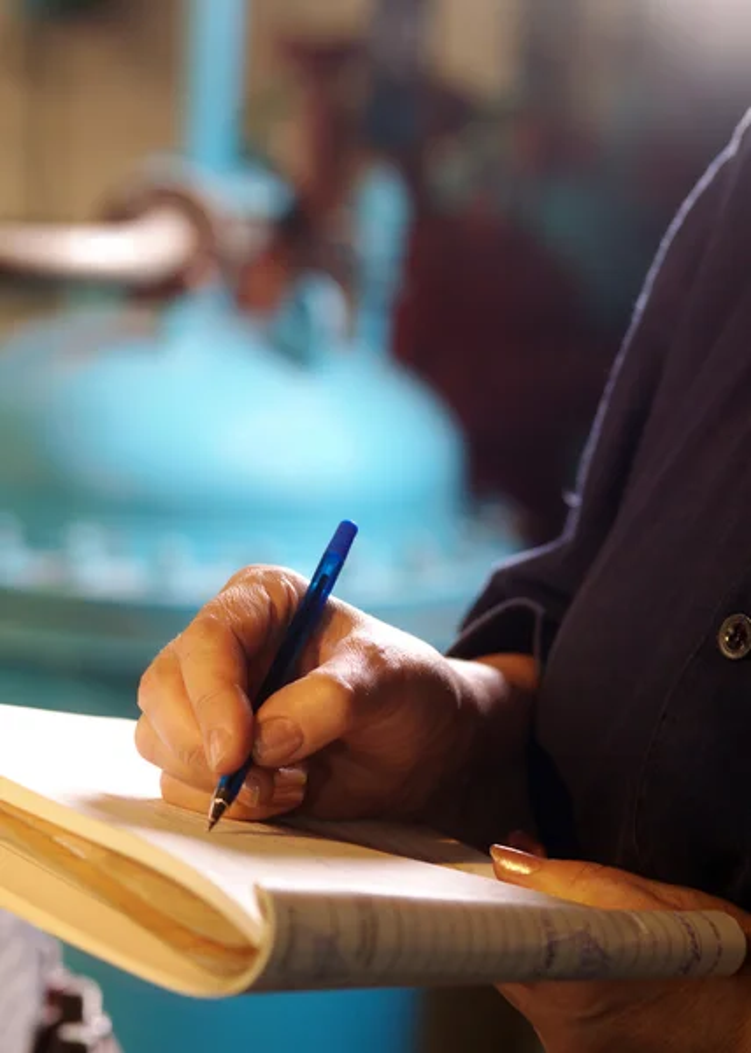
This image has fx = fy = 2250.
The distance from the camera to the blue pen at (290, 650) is 0.889 meters.
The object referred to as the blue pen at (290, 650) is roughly 0.133 meters long.
